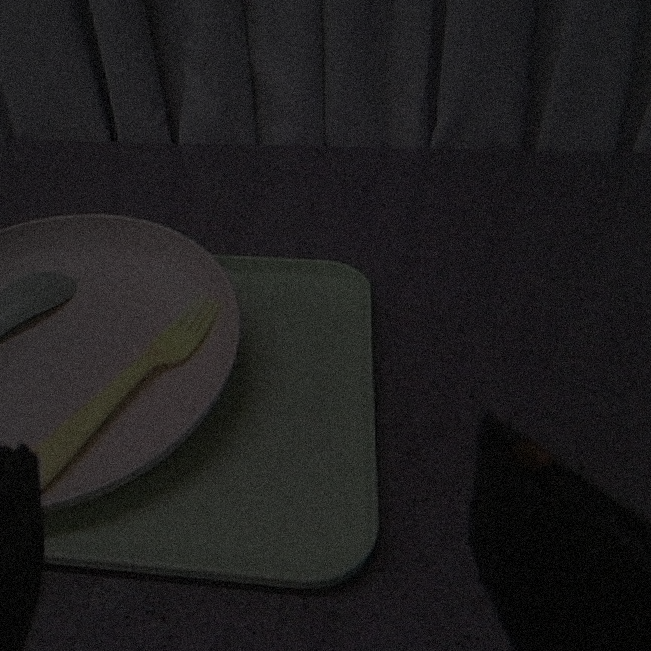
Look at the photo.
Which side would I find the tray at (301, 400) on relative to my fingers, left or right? Right.
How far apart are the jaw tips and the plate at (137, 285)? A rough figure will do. ~400 mm.
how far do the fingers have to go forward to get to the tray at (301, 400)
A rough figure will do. ~280 mm.
